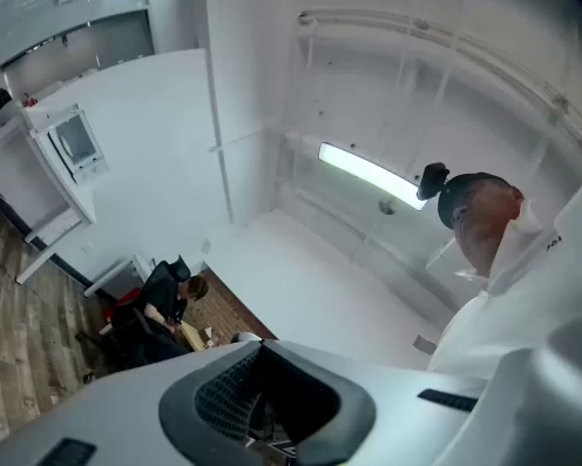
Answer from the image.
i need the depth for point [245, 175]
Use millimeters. I'd say 2504 mm.
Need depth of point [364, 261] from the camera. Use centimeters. Approximately 289.0 cm.
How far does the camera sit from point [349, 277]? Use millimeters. 2776 mm or so.
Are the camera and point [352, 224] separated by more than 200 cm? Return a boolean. true
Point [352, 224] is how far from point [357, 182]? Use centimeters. Somewhere around 65.5 cm.
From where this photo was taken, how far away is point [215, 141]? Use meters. It's roughly 1.858 m from the lens.
